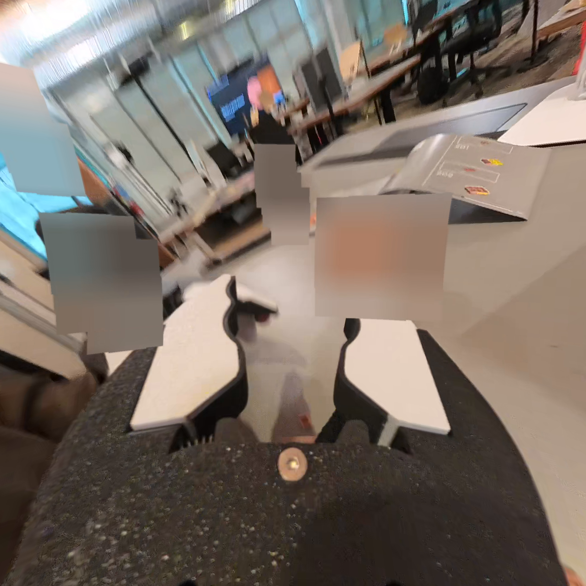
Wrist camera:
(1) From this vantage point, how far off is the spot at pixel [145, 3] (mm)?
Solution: ~3249 mm
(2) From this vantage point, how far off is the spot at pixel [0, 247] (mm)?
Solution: ~2755 mm
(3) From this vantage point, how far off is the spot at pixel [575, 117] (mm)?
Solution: ~282 mm
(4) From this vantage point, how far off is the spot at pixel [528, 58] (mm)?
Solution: ~2760 mm
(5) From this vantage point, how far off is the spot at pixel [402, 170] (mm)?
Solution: ~297 mm
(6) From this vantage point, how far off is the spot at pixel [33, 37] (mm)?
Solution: ~2826 mm
